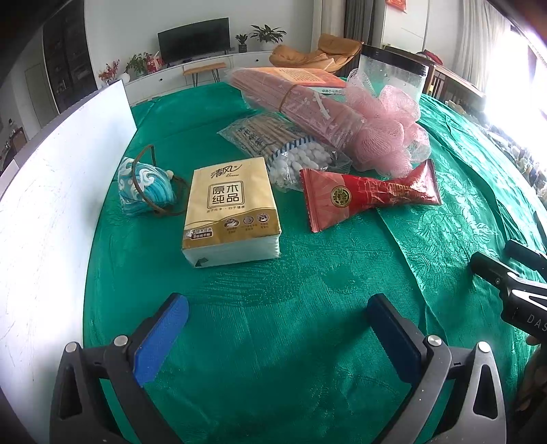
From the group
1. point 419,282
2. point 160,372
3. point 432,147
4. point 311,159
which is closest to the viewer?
point 160,372

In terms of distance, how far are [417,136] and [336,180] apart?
0.326 ft

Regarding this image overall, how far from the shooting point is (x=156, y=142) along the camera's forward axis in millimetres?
224

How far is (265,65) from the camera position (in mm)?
1958

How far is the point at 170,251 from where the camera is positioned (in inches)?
5.12

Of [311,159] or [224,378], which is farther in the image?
[311,159]

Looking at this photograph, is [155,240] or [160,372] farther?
[155,240]

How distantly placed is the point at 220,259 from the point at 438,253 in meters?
0.16

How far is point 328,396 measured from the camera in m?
0.08

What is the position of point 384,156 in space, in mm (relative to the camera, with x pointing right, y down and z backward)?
(85, -62, -142)

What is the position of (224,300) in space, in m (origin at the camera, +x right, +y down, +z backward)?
(-0.030, 0.037, -0.112)

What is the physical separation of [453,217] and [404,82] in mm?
149

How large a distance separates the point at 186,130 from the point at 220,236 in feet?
0.68

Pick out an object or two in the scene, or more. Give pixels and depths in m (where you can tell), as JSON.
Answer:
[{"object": "red foil packet", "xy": [369, 195], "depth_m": 0.131}, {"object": "tissue pack", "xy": [231, 212], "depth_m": 0.116}, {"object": "green tablecloth", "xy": [308, 342], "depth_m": 0.099}, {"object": "white board", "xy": [51, 205]}, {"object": "small blue patterned pouch", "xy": [145, 186], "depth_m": 0.128}]

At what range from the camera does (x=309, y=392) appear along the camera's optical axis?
83 mm

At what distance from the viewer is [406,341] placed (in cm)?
6.4

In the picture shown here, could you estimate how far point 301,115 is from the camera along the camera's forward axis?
0.538 ft

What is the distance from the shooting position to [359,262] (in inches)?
4.98
